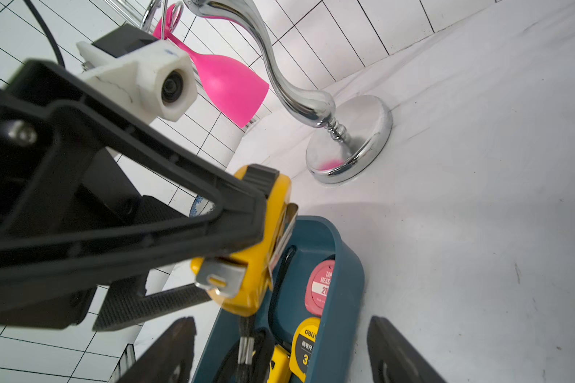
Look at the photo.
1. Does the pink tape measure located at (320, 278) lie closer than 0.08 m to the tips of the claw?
no
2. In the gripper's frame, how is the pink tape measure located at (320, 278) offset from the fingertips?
0.043 m to the right, 0.117 m down and 0.144 m forward
